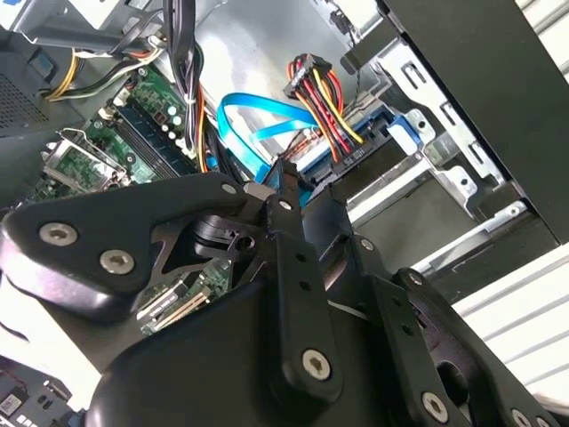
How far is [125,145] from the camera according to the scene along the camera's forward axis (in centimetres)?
34.5

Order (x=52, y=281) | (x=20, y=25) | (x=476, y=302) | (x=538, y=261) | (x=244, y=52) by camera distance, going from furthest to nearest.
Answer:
(x=476, y=302) → (x=538, y=261) → (x=244, y=52) → (x=20, y=25) → (x=52, y=281)

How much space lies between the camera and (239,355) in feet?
0.22

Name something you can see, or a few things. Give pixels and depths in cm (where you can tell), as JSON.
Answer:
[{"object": "black power plug", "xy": [343, 169], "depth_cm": 17.5}, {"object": "blue flat cable", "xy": [257, 100]}]

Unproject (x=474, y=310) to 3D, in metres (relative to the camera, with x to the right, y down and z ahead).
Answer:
(0.204, 0.106, 0.373)

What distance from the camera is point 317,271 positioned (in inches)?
3.48

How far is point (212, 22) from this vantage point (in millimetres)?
310

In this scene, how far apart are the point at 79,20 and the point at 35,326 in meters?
0.21

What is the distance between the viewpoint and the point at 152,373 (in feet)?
0.18

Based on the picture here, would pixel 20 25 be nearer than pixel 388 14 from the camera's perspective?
No

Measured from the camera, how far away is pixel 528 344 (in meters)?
0.38

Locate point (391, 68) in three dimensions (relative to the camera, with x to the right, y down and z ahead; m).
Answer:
(0.047, -0.061, 0.150)

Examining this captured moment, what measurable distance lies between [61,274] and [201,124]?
0.23 m

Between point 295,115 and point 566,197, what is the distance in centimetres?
14.0

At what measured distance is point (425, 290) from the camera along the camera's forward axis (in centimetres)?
11.4

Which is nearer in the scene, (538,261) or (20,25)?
(20,25)

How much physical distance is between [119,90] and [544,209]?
1.102 ft

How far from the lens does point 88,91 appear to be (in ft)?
1.06
